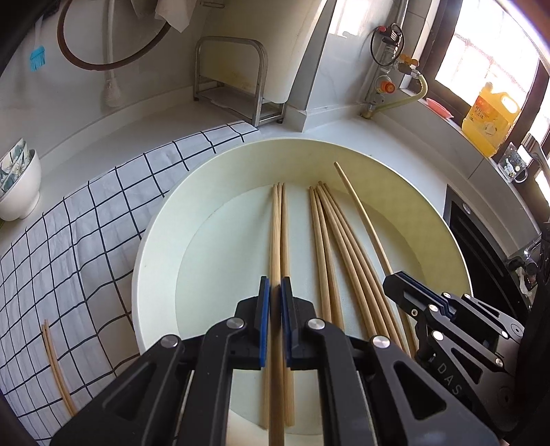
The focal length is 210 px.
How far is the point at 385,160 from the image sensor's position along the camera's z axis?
1.252 feet

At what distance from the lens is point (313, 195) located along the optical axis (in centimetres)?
23.0

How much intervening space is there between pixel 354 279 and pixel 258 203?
0.12m

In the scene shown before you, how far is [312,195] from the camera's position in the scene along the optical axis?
230mm

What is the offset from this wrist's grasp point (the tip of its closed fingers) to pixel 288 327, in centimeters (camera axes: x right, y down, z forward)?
(0.6, 0.4, -5.4)

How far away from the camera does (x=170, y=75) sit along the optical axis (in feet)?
1.05

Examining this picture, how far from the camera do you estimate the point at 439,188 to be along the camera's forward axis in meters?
0.39

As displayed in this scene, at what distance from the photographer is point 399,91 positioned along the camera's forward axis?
1.350ft

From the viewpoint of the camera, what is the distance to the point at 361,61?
1.133ft

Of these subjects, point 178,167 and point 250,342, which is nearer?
point 250,342

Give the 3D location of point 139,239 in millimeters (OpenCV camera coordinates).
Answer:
(-146, 11, 193)

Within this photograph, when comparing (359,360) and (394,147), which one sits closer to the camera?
(359,360)

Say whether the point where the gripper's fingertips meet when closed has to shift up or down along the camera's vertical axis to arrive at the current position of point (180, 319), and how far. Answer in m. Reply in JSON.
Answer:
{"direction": "down", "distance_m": 0.034}

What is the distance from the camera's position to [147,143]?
29.2 centimetres

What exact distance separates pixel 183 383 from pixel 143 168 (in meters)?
0.27

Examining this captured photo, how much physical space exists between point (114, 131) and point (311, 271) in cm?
45.3

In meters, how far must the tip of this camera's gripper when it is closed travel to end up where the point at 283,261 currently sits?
0.05

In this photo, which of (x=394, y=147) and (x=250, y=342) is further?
(x=394, y=147)

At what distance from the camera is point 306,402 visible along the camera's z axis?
115mm

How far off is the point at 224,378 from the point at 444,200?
520 millimetres

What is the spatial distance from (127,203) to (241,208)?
151 mm

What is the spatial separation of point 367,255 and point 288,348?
0.503 feet

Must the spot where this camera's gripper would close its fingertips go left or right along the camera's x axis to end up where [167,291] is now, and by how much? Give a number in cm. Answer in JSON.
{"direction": "left", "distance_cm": 7.7}

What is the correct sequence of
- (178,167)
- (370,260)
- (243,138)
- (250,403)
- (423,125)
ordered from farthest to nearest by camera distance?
(423,125), (243,138), (178,167), (370,260), (250,403)

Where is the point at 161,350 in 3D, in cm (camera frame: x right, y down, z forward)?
(-4.0, 4.3, 5.7)

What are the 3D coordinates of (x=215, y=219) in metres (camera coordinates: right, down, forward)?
(-0.057, -0.010, 0.195)

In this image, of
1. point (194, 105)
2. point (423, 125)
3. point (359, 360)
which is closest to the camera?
point (359, 360)
